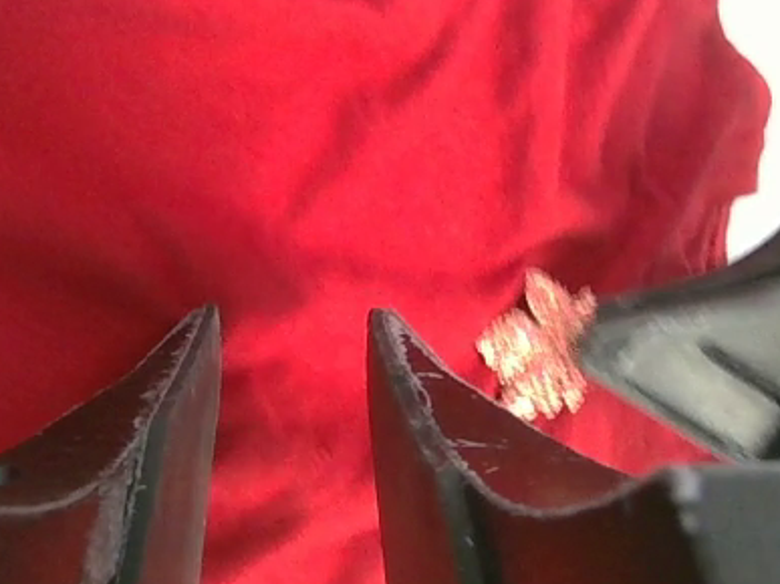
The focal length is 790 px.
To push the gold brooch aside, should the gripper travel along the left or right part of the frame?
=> Right
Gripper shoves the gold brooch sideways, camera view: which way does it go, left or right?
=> Right
